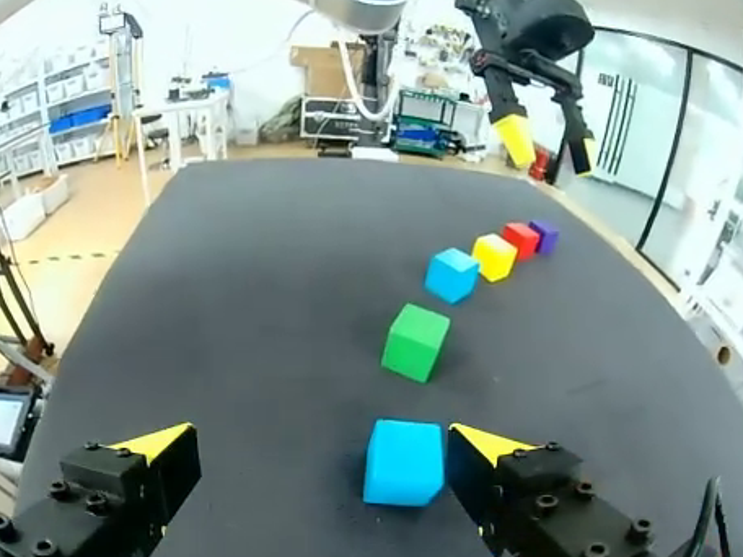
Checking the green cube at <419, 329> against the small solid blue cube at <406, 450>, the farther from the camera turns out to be the green cube.
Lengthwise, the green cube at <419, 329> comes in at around 4.1 centimetres.
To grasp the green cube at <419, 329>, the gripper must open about 2.9 centimetres.
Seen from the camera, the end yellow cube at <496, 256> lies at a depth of 28.2 centimetres.
